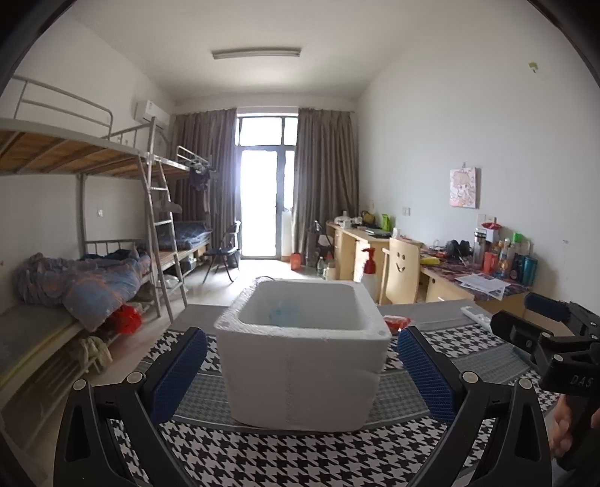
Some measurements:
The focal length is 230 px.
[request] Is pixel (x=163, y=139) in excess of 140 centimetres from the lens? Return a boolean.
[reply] True
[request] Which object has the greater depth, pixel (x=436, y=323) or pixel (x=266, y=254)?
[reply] Pixel (x=266, y=254).
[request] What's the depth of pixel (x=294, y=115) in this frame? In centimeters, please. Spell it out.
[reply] Three hundred fifty-two centimetres.
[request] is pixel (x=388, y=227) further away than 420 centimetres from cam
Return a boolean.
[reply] False
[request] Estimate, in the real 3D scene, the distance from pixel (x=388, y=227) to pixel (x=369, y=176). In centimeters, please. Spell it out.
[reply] One hundred eight centimetres.
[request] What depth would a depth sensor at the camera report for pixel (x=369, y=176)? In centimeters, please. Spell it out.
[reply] Three hundred twenty-six centimetres.
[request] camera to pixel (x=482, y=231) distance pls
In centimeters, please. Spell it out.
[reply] One hundred six centimetres.
